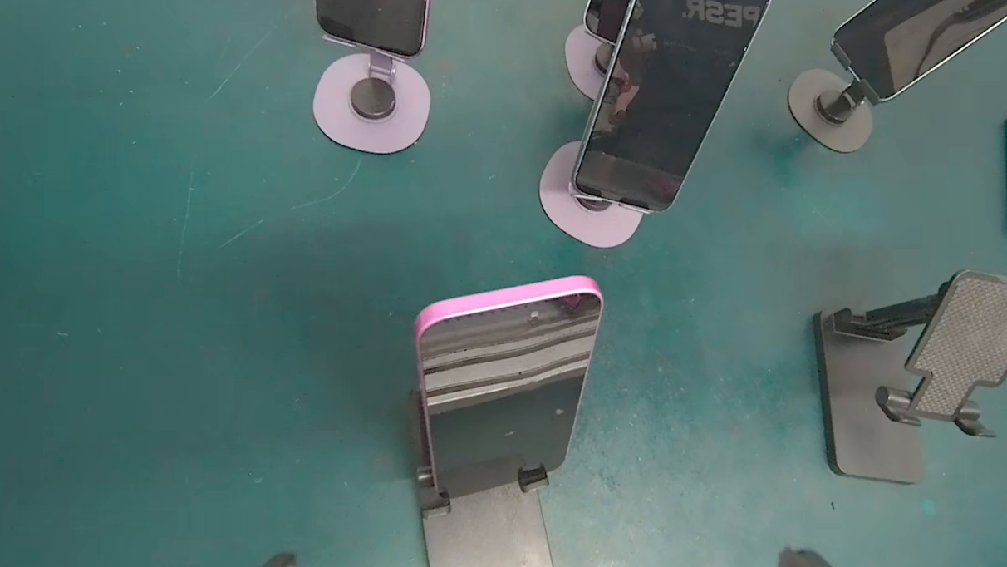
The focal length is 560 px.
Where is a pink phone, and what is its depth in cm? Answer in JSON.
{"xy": [502, 344], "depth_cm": 21.1}
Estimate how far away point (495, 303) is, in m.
0.195
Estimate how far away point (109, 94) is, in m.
0.379
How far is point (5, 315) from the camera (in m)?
0.319
